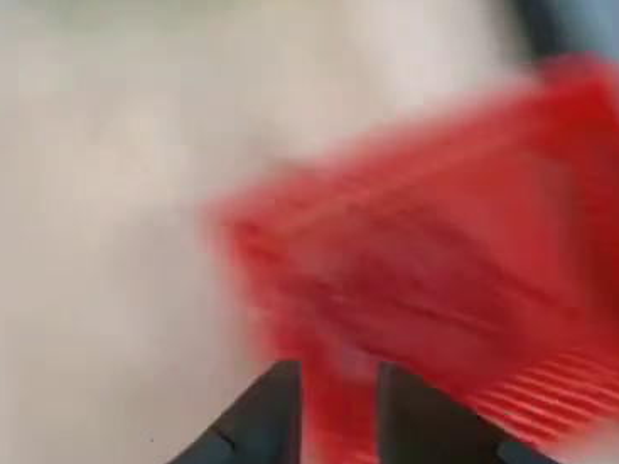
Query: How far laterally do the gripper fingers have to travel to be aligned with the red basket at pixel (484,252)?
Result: 7.2 centimetres right
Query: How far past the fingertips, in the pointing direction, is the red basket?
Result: 13.0 centimetres
